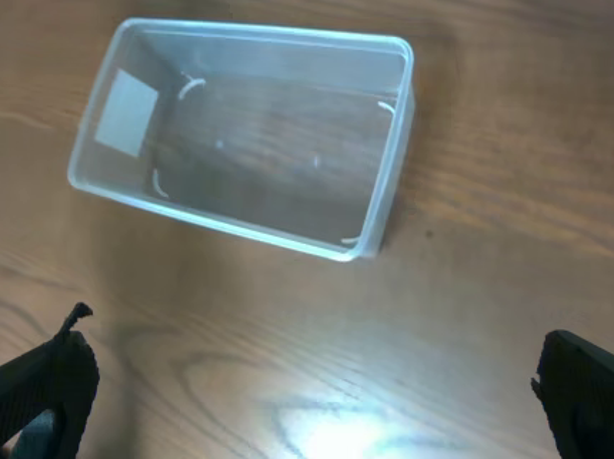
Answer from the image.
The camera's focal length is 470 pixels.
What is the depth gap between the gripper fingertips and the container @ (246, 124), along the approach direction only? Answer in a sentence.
For the fingertips to be even with the container @ (246, 124), the arm must advance 17.0 inches.
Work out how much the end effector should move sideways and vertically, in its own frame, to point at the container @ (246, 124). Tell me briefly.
Shift 3.0 inches left and 2.6 inches down.
